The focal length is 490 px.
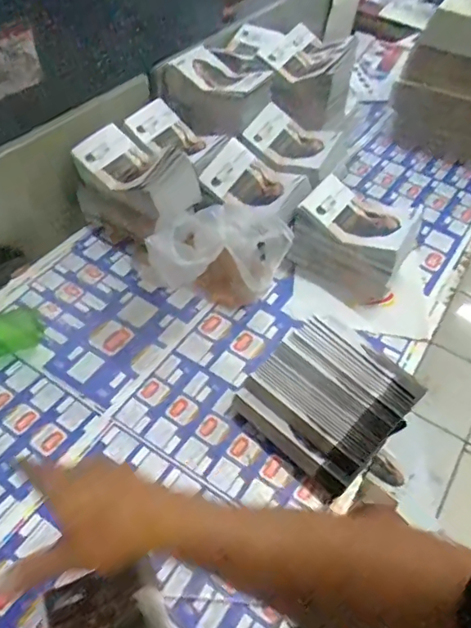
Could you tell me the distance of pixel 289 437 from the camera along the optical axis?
0.616 metres

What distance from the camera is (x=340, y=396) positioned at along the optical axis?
0.631 meters

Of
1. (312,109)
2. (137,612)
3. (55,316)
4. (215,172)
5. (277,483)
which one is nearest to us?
(137,612)

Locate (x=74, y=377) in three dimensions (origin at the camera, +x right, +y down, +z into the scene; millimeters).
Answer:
(-224, 88, 682)

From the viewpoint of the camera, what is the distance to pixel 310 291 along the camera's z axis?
2.665 ft

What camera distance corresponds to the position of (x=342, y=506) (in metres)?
0.606

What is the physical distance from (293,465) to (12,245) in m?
0.568

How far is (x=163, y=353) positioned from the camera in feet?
2.364

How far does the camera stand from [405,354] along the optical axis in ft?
2.484

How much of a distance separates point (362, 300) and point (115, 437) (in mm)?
459

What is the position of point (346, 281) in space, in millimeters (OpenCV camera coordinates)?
(186, -54, 827)

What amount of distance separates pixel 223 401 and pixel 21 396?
0.884ft

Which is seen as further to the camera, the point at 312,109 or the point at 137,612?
the point at 312,109

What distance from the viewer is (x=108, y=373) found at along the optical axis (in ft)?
2.262

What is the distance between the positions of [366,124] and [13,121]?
0.854 m

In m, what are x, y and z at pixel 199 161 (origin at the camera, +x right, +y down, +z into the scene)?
(-0.063, -0.270, 0.870)

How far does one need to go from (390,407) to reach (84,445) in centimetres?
38.7

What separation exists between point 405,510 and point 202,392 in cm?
92.3

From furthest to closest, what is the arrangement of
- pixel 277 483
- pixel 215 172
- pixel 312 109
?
pixel 312 109, pixel 215 172, pixel 277 483

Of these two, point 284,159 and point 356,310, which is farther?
point 284,159

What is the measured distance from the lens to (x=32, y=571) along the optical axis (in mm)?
364

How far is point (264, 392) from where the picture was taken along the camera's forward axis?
0.646 m
